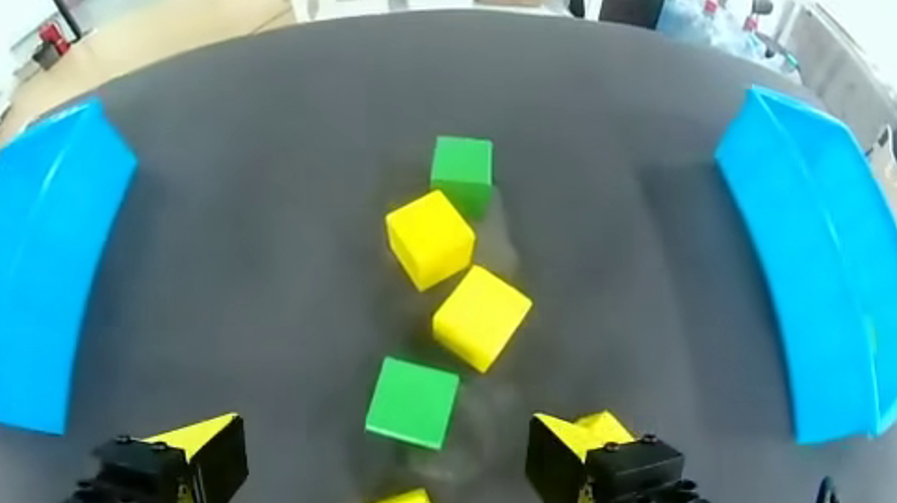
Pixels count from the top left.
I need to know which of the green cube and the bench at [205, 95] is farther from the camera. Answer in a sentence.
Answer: The bench is deeper.
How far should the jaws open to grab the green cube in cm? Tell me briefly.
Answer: Probably around 2.9 centimeters.
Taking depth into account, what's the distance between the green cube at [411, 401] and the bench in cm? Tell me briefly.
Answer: 30.3 centimeters or so.
